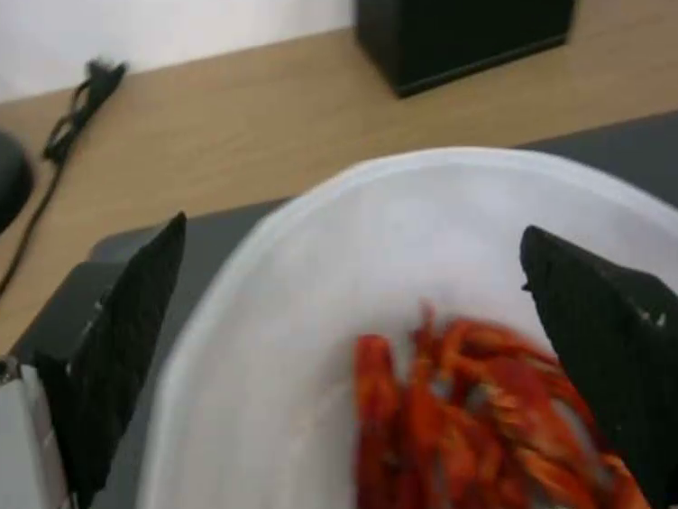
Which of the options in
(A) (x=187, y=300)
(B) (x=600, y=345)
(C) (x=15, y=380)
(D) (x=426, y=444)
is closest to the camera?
(C) (x=15, y=380)

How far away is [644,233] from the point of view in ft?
0.646

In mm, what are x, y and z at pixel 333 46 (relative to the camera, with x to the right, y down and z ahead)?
(-8, -186, 517)

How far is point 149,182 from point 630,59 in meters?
0.485

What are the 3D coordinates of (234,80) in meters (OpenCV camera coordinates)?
(-0.120, -0.149, 0.490)

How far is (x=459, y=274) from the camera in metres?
0.243

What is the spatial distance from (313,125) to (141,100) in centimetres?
21.0

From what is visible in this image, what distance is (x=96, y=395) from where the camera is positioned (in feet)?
0.280

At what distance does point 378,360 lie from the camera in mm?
237

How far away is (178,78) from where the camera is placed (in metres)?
0.503

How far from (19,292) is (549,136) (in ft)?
1.475

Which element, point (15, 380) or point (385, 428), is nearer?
point (15, 380)

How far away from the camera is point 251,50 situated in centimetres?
53.2

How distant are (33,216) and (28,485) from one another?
0.390 metres

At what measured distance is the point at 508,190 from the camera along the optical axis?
0.225 metres

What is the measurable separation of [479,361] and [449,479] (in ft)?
0.170

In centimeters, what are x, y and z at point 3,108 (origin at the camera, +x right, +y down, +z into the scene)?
(-40.2, -13.1, 49.5)

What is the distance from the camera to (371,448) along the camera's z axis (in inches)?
8.56

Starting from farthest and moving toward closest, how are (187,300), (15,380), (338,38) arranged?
1. (338,38)
2. (187,300)
3. (15,380)

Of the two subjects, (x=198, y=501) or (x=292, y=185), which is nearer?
(x=198, y=501)

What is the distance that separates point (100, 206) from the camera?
14.96 inches

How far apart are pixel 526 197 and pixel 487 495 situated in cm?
10.8

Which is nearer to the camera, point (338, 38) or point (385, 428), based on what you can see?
point (385, 428)
